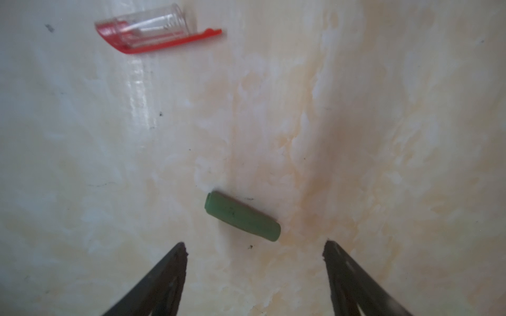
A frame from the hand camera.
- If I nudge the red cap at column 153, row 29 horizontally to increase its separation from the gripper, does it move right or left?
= left
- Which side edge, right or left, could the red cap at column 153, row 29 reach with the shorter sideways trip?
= left
